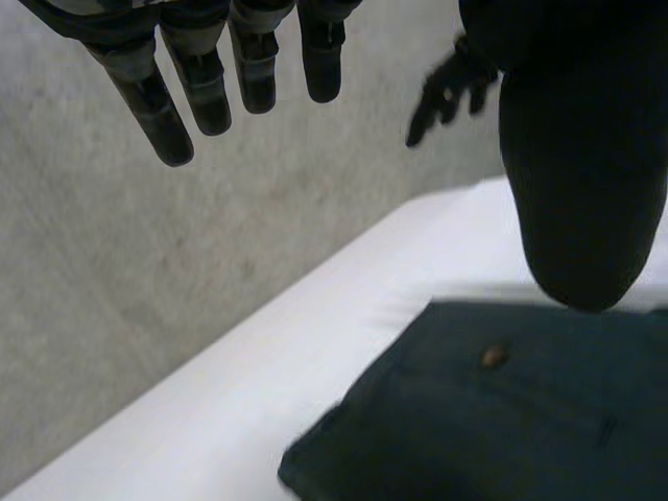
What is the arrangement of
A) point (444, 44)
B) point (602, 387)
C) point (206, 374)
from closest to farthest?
point (602, 387), point (206, 374), point (444, 44)

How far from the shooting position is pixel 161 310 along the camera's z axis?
0.618 m

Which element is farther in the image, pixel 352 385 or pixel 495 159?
pixel 495 159

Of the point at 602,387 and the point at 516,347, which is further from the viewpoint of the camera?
the point at 516,347

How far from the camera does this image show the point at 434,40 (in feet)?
3.313

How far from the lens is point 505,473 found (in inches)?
9.29

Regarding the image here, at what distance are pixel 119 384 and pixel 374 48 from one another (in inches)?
31.90

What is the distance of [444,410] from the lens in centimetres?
29.6

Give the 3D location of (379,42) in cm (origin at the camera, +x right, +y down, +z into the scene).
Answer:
(9.8, -46.9, 90.2)

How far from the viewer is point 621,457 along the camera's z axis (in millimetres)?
216

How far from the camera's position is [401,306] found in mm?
486

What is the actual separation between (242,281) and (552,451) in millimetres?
547

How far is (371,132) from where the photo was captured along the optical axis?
2.893 ft

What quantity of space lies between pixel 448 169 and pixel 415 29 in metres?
0.343

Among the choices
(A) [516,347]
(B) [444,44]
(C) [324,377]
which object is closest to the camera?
(A) [516,347]

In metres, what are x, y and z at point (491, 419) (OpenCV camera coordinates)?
(0.105, 0.111, 0.273)

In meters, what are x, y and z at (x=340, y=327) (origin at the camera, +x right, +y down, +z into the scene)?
(0.007, 0.090, 0.506)

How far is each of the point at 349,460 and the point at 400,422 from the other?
1.82 inches

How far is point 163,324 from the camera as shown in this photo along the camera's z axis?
61.9 cm

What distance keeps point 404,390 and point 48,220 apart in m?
0.504

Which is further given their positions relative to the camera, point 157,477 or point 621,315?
point 157,477

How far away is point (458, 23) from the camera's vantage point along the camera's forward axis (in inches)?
42.41

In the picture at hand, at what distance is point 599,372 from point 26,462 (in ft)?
2.114
